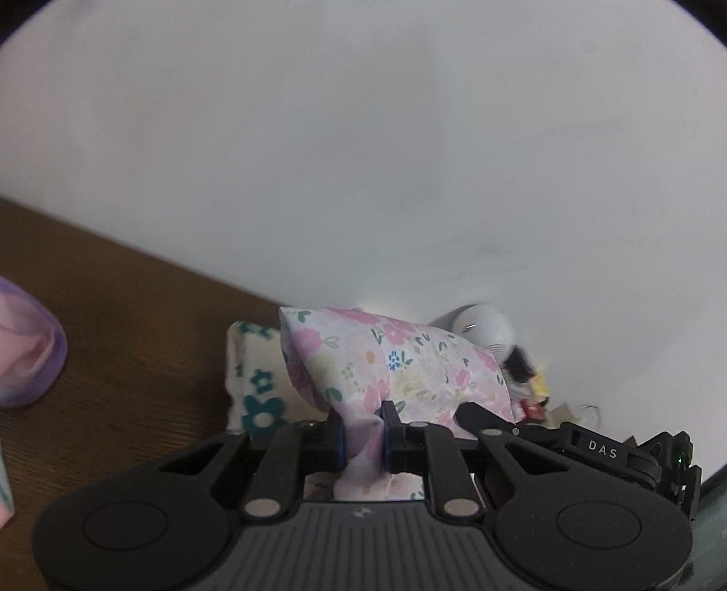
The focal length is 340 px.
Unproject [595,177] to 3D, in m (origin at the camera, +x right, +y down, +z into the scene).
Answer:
(0.272, -0.178, 0.297)

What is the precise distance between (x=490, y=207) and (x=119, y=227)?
1.173ft

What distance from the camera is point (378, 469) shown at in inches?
4.76

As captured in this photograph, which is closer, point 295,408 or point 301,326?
point 301,326

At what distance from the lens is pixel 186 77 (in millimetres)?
165

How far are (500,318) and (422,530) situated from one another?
1.265ft

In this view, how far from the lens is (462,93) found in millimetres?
218

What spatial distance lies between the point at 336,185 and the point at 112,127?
0.198 meters

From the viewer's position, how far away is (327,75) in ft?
0.631

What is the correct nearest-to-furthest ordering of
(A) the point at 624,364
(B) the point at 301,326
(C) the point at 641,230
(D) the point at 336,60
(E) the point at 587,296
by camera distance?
1. (B) the point at 301,326
2. (D) the point at 336,60
3. (C) the point at 641,230
4. (E) the point at 587,296
5. (A) the point at 624,364

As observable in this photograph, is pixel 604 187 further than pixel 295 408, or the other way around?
pixel 604 187

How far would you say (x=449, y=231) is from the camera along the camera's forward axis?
32.8cm

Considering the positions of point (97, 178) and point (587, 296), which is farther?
point (587, 296)

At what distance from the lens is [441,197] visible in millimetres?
294

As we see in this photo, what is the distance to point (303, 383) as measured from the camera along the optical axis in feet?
0.487

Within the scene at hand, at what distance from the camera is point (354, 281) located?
35.1 cm

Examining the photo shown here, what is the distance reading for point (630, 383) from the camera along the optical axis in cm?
85.1

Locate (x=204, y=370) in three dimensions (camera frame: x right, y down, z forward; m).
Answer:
(-0.115, 0.030, 0.224)

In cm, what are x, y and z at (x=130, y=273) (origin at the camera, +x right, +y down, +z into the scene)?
(-18.5, -4.4, 22.0)

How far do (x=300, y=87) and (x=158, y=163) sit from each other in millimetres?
125

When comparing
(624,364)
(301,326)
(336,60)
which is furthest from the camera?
(624,364)

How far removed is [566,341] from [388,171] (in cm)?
49.5

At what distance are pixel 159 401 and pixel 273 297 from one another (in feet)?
0.578
